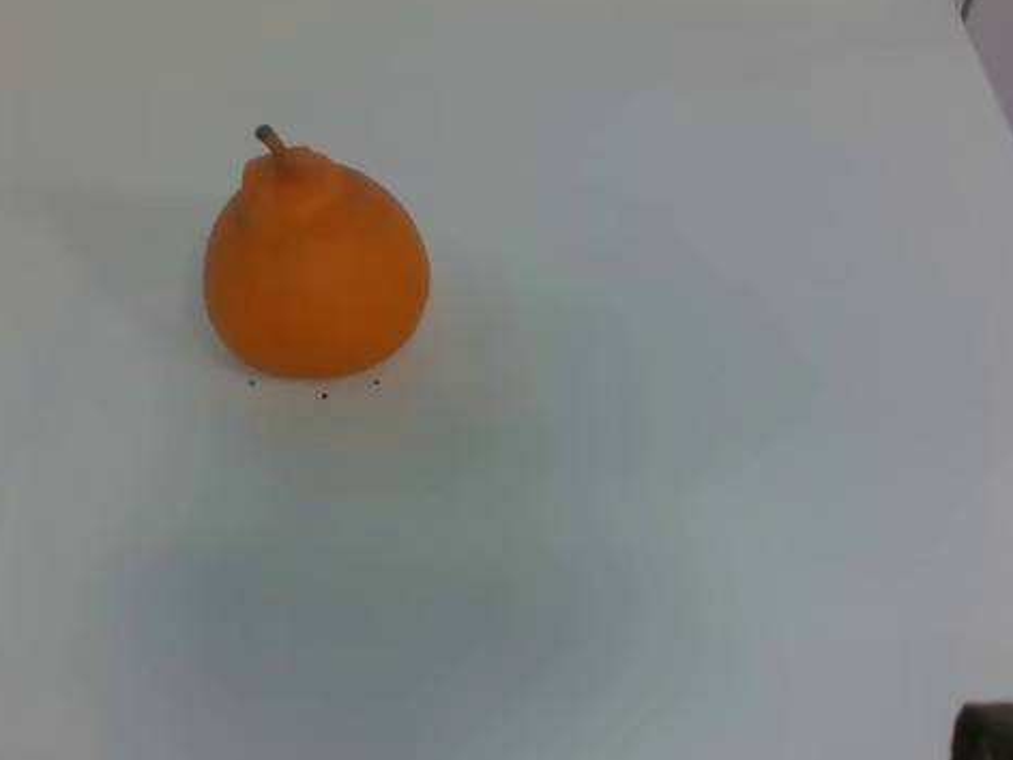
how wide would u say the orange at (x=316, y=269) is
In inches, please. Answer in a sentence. The orange at (x=316, y=269) measures 3.2 inches across.
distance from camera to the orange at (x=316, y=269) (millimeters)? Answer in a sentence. Along the camera's viewing axis, the orange at (x=316, y=269) is 455 millimeters out.
